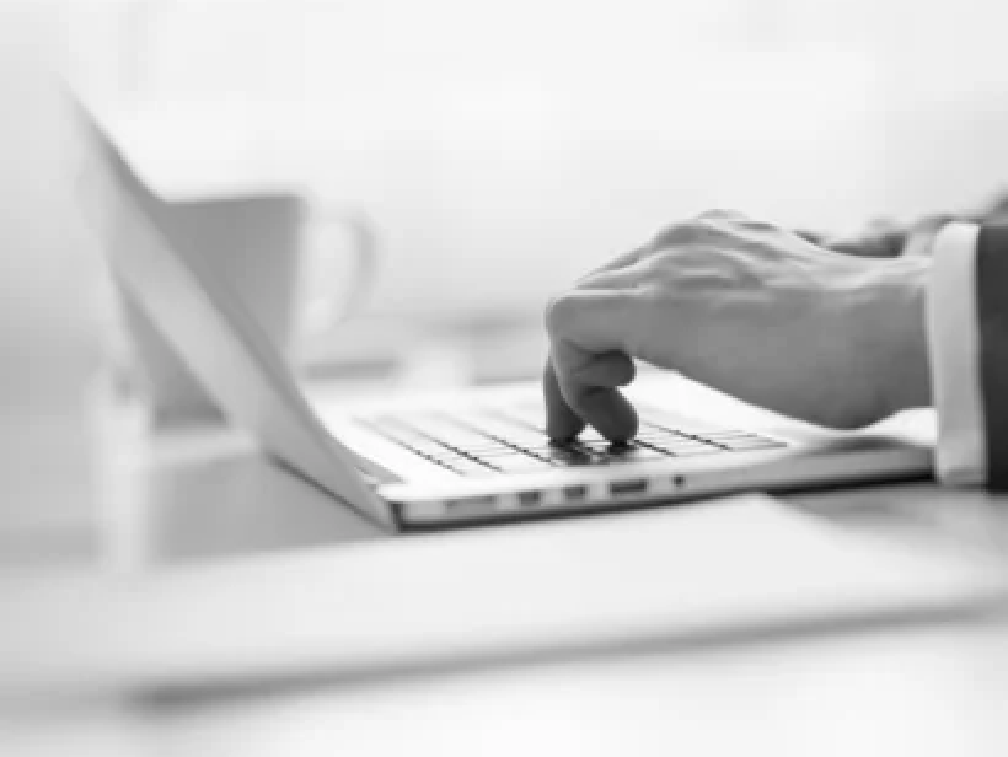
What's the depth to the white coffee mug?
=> 1.352 metres.
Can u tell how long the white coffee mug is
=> I'd say 0.143 metres.
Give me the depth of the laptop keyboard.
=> The camera is 1.046 metres from the laptop keyboard.
